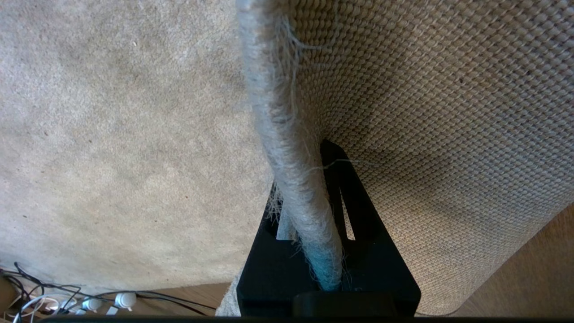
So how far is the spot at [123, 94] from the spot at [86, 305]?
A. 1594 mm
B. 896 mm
B
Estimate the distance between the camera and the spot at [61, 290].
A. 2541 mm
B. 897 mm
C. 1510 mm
B
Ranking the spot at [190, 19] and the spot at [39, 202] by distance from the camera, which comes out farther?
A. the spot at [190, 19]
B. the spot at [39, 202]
B
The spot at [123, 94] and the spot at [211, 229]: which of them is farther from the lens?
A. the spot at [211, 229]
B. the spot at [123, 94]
A
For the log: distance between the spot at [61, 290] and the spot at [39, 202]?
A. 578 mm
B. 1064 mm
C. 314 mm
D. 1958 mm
A
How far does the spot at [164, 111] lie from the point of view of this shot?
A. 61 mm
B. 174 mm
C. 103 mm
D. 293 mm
D
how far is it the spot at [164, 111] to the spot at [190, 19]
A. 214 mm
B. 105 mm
B
